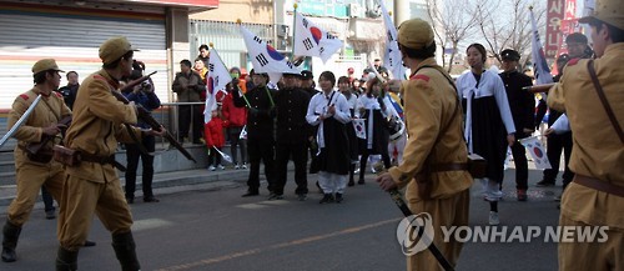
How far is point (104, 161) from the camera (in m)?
5.086
